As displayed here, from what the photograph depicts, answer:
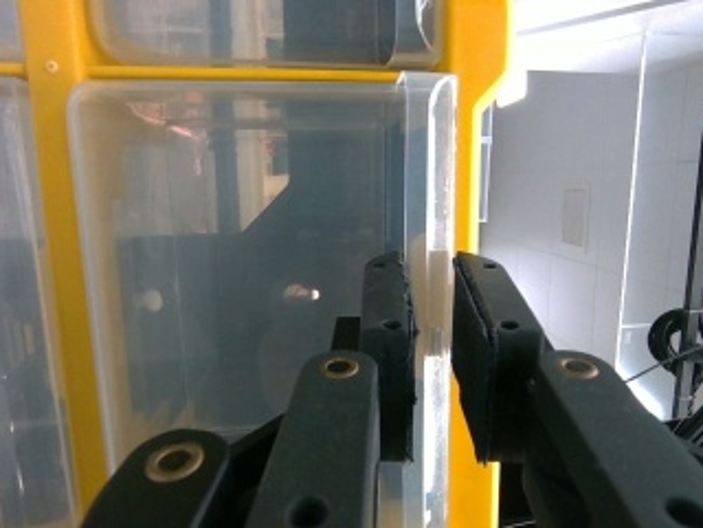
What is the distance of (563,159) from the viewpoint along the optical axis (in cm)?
221.1

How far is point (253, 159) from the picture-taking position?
9.5 cm

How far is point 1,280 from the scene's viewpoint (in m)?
0.093

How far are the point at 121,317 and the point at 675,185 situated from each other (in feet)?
6.905

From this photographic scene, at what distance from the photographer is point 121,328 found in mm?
99

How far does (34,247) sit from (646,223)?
85.91 inches

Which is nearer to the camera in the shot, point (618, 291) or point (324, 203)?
point (324, 203)

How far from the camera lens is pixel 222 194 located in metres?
0.096

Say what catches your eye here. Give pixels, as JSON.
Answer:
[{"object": "middle-row clear drawer", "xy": [253, 273]}]

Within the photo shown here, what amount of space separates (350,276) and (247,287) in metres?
0.021

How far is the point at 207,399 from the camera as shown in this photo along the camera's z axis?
0.103 m

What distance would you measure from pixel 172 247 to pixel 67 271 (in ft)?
0.062

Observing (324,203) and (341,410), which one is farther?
(324,203)

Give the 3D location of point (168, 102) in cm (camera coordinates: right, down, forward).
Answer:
(-3.4, -3.0, 9.2)

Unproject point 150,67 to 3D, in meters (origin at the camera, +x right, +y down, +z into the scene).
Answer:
(-0.039, -0.038, 0.096)

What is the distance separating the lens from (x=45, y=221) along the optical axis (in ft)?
0.301

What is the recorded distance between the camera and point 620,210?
6.430 ft

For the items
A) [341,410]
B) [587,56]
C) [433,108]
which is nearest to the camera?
[341,410]
